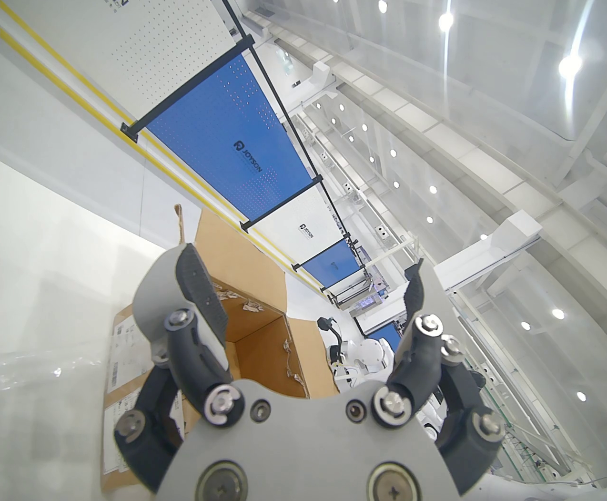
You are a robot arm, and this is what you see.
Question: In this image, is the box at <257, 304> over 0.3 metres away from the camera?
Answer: Yes.

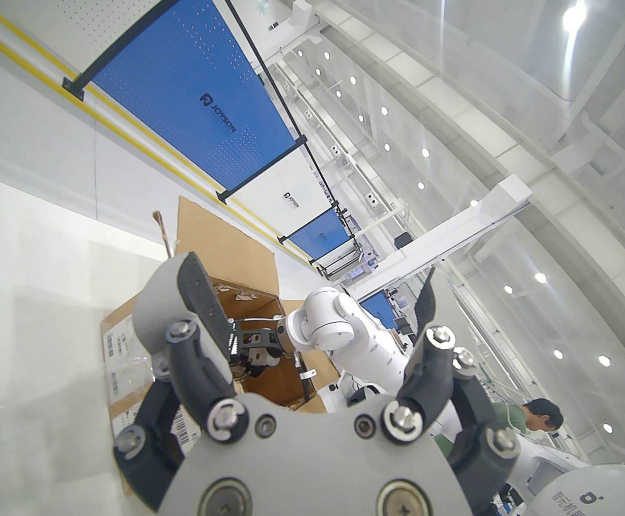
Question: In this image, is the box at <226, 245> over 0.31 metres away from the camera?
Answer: Yes.

